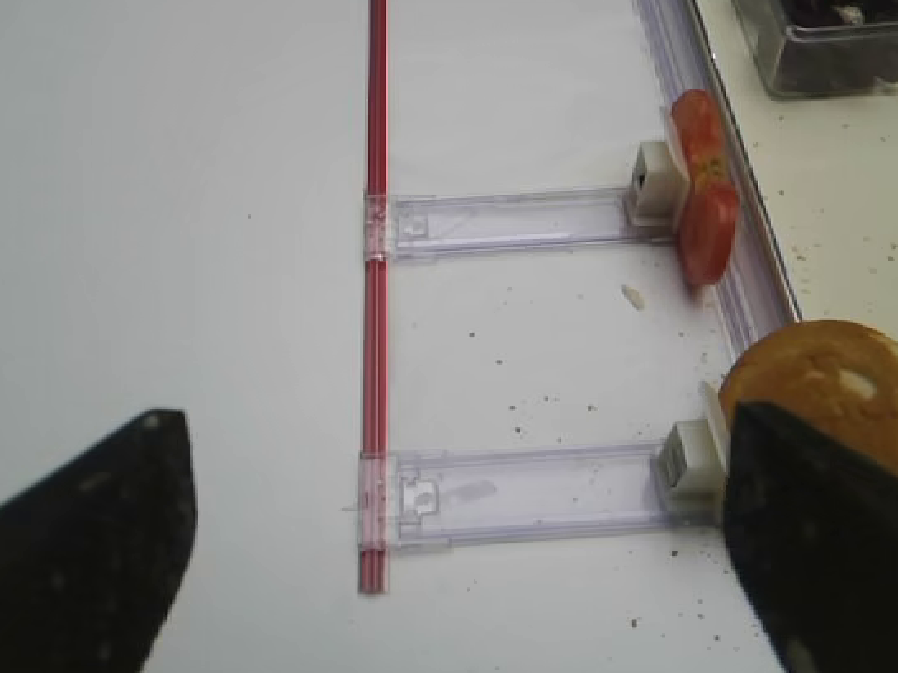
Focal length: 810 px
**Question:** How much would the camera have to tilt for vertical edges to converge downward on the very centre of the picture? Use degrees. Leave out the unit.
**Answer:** 29

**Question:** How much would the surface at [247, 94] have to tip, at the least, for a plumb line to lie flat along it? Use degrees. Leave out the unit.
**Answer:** 90

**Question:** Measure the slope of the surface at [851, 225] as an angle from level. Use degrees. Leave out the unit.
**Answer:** 0

